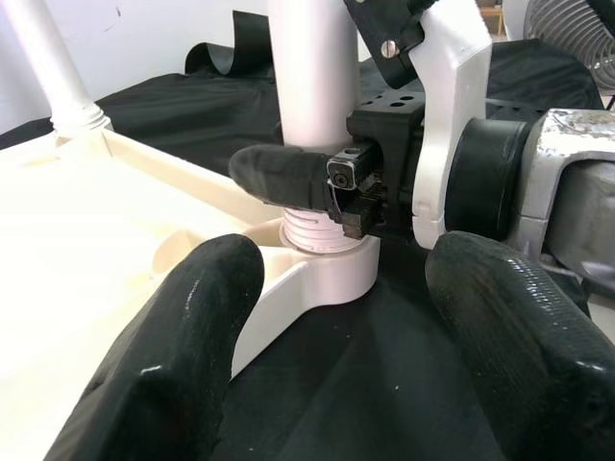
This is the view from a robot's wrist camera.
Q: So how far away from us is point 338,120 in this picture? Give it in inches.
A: 6.4 in
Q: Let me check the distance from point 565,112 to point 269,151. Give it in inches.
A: 4.3 in
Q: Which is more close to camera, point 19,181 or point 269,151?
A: point 269,151
